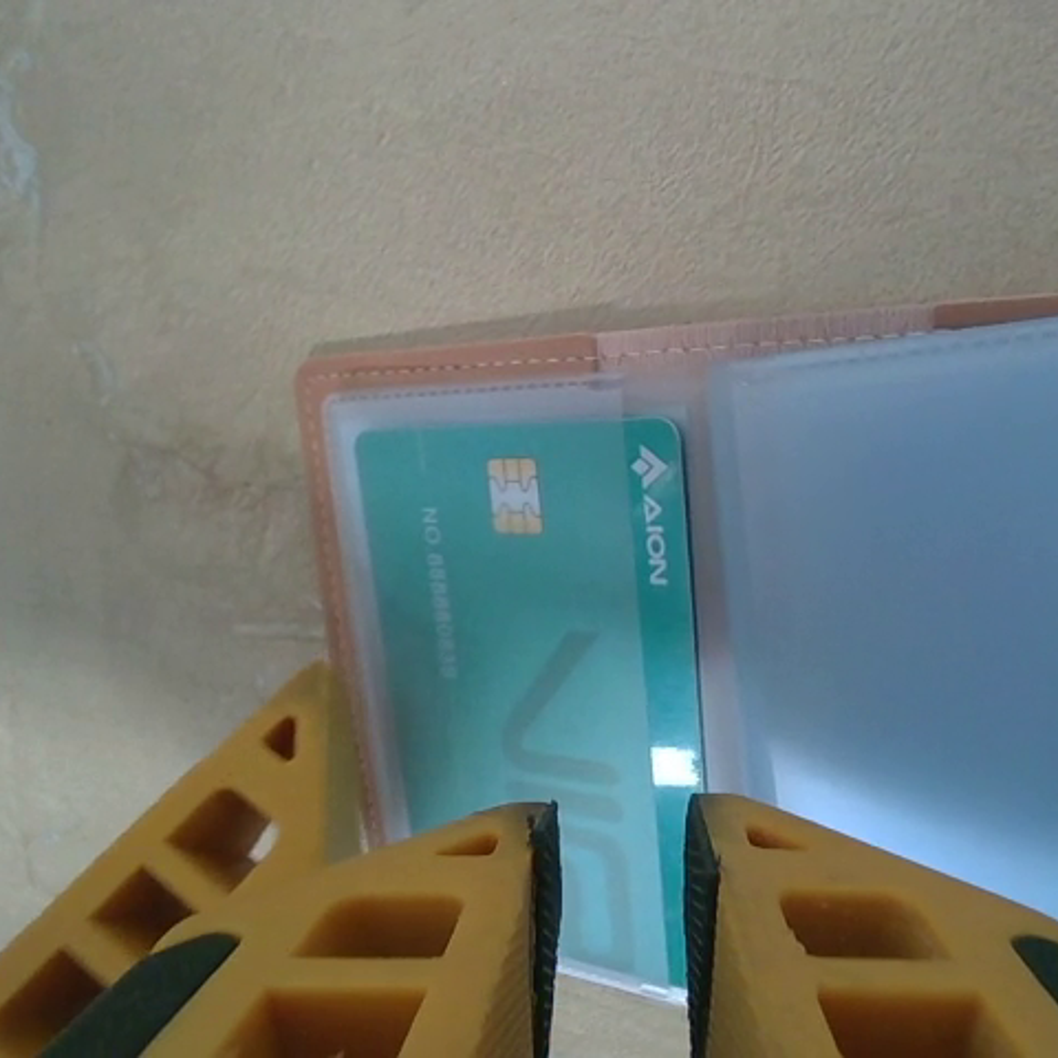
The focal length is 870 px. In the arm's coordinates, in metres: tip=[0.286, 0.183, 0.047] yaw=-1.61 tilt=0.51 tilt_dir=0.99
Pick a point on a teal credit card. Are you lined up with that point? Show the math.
Teal credit card: pixel (527, 541)
Going straight down, the gripper lands at: (712, 736)
Gap right in the image ≈ -0.028 m
Gap up in the image ≈ 0.025 m
Image right, in the arm's axes = (cos(yaw), sin(yaw)) = (cos(-1.61), sin(-1.61)) = (-0.039, -0.999)
Image up, in the arm's axes = (-sin(yaw), cos(yaw)) = (0.999, -0.039)
Move = gap right * image right + gap up * image up = -0.028 * (-0.039, -0.999) + 0.025 * (0.999, -0.039) = (0.026, 0.027) m
Goal = tip + move = (0.286, 0.183) + (0.026, 0.027) = (0.312, 0.210) m
Distance to move = sqrt(0.026^2 + 0.027^2) = 0.037 m
Lined up (within 0.02 m)? 0.037 >= 0.02, so no
